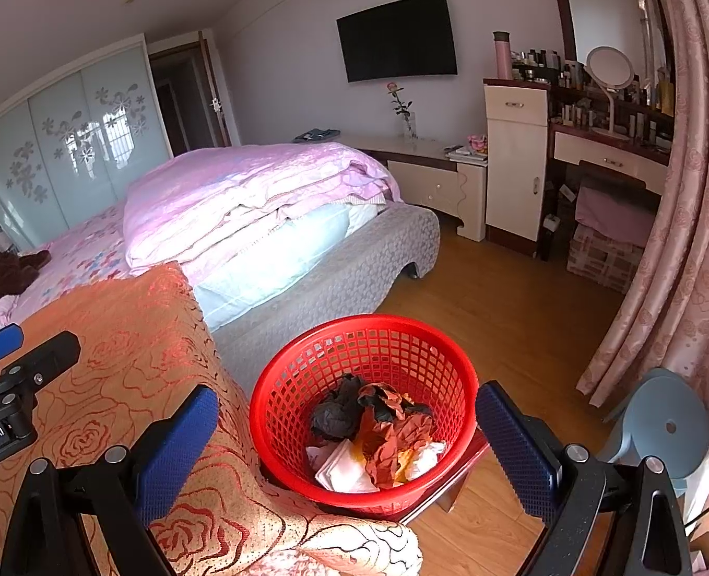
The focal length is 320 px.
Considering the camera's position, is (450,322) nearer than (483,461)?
No

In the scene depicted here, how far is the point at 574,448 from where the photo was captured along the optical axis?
0.206 ft

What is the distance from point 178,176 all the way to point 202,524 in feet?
4.494

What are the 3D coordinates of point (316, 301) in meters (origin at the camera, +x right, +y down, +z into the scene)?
(-0.109, 0.039, 0.927)

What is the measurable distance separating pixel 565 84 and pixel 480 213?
78.4 cm

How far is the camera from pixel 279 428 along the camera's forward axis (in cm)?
29.7

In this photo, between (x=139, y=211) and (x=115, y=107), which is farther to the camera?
(x=115, y=107)

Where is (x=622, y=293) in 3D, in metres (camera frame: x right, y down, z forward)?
(1.144, 0.012, 1.020)

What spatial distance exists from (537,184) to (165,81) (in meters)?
4.301

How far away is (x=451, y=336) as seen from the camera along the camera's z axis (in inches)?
40.77

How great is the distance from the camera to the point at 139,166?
2.832 meters

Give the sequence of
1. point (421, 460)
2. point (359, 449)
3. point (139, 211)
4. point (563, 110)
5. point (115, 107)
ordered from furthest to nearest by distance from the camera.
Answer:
point (115, 107), point (563, 110), point (139, 211), point (359, 449), point (421, 460)

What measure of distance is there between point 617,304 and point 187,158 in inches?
93.89

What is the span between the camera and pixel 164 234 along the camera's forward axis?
2.307ft

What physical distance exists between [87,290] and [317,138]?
2160mm

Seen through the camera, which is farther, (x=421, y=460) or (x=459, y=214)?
(x=459, y=214)

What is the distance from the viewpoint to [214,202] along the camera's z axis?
784 mm

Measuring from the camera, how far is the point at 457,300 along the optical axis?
46.22 inches

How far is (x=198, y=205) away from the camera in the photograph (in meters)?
0.767

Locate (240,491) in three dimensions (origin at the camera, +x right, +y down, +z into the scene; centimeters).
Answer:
(-7.1, 12.6, 16.2)

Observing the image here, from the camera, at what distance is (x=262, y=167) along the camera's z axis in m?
0.917

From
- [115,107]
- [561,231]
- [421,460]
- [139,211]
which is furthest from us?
[115,107]

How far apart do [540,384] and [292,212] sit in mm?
891
